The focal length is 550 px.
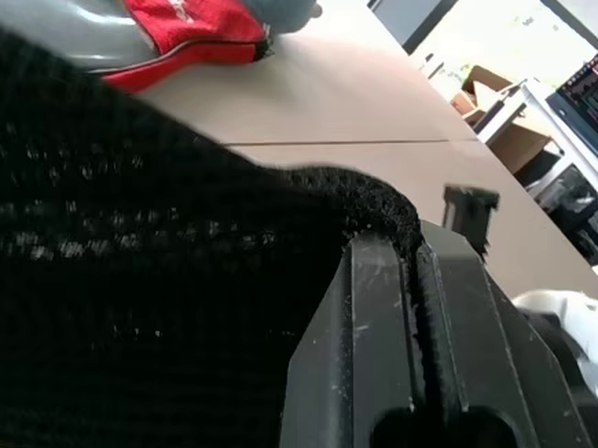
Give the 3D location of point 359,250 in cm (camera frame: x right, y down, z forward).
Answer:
(0.9, 0.4, 8.1)

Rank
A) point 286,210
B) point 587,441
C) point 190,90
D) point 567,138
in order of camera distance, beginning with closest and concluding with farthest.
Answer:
point 587,441 → point 286,210 → point 190,90 → point 567,138

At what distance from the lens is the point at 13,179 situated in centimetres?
10.0

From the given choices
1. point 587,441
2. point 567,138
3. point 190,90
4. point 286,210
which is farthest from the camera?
point 567,138

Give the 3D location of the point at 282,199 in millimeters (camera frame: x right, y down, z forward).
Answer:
(-3, -4, 92)

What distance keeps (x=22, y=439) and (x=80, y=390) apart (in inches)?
0.65

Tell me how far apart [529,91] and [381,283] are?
1.03 metres

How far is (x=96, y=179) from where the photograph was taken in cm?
9.7

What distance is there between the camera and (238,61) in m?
0.40

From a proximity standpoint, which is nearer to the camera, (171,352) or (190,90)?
(171,352)

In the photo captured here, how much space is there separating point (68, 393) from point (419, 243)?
0.235 feet

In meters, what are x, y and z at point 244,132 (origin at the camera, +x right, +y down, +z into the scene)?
(-0.034, -0.058, 0.349)

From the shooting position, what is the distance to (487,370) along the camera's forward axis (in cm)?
5.9

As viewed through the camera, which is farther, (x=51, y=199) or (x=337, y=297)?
(x=51, y=199)

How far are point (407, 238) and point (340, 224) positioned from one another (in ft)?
0.04

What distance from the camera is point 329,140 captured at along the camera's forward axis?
1.343ft

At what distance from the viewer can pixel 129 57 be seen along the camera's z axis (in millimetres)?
312

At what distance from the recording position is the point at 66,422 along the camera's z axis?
0.11 metres

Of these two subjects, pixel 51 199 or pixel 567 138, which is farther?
pixel 567 138

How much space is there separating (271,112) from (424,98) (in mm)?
294

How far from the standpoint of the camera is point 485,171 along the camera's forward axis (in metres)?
0.59

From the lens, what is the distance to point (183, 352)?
10.4cm

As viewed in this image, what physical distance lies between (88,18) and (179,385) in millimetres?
267
